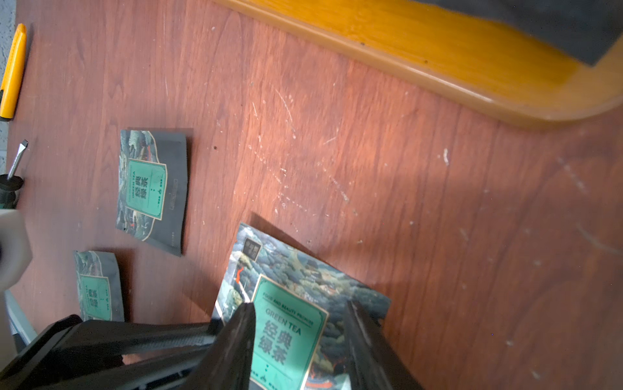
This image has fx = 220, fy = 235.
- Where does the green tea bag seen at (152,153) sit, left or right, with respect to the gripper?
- Left.
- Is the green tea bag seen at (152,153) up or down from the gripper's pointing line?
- Up.
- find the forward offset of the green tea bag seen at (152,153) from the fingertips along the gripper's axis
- 93 mm.
